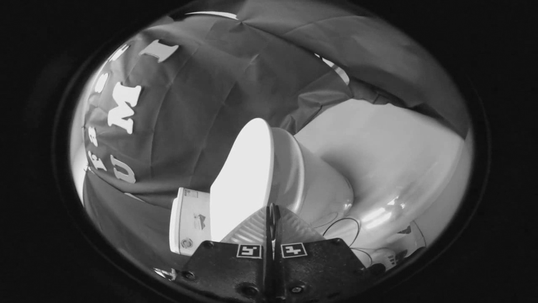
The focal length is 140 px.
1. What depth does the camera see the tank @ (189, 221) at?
Around 0.394 m
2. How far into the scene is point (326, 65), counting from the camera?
Around 0.636 m
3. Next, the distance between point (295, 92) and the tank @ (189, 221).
Around 1.008 m
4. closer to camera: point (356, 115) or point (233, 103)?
Point (356, 115)
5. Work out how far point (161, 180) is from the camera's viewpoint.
Around 0.907 m
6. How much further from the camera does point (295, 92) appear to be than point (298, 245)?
Around 0.751 m
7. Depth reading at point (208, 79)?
Around 0.633 m
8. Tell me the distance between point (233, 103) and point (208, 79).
Around 0.260 m
